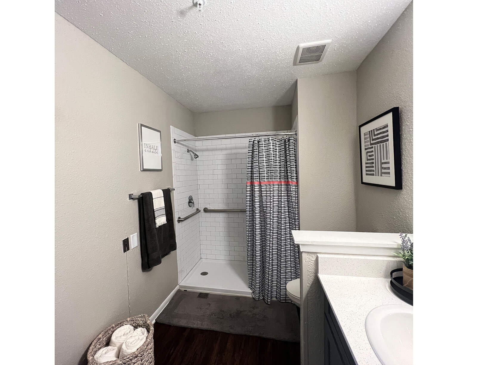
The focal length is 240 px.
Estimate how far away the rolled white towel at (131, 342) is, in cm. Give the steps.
Endpoints: (119, 354), (146, 330)
Actual size ≈ 18.3 cm
Apparent size = sqrt((146 - 119)^2 + (354 - 330)^2) = 36 px
Distance = focal length * actual size / apparent size = 240 * 18.3 / 36 = 122.0 cm
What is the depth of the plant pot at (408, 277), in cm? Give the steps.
Endpoints: (407, 266), (407, 288)
Actual size ≈ 7.9 cm
Apparent size = 288 - 266 = 22 px
Distance = focal length * actual size / apparent size = 240 * 7.9 / 22 = 86.2 cm
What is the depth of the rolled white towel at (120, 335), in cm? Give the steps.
Endpoints: (129, 324), (111, 346)
Actual size ≈ 15.1 cm
Apparent size = sqrt((129 - 111)^2 + (346 - 324)^2) = 28 px
Distance = focal length * actual size / apparent size = 240 * 15.1 / 28 = 129.4 cm
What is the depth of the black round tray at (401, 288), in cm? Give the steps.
Endpoints: (394, 269), (411, 305)
Actual size ≈ 14.5 cm
Apparent size = sqrt((411 - 394)^2 + (305 - 269)^2) = 40 px
Distance = focal length * actual size / apparent size = 240 * 14.5 / 40 = 87.0 cm
